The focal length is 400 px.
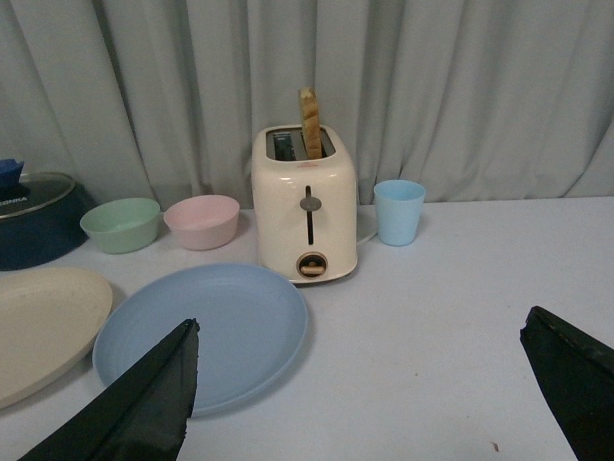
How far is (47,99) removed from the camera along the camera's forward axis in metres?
0.611

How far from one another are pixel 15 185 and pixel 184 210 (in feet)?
0.829

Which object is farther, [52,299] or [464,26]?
[464,26]

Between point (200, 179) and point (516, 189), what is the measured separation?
572 millimetres

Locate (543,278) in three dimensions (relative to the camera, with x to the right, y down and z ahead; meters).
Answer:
(0.325, 0.066, 0.539)

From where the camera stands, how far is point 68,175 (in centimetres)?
68.2

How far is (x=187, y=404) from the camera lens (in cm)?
9.2

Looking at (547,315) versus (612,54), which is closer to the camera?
(547,315)

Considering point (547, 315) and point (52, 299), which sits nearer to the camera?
point (547, 315)

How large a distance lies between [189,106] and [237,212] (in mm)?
182

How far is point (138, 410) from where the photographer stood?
71 millimetres

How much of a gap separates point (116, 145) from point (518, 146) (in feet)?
2.194

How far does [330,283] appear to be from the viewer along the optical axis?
543mm

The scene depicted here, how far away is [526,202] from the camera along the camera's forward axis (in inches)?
28.77

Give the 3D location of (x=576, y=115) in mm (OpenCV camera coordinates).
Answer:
(438, -187, 636)

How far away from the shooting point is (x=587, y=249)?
594mm

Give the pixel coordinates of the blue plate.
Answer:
(202,332)

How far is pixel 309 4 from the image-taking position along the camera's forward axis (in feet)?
1.807
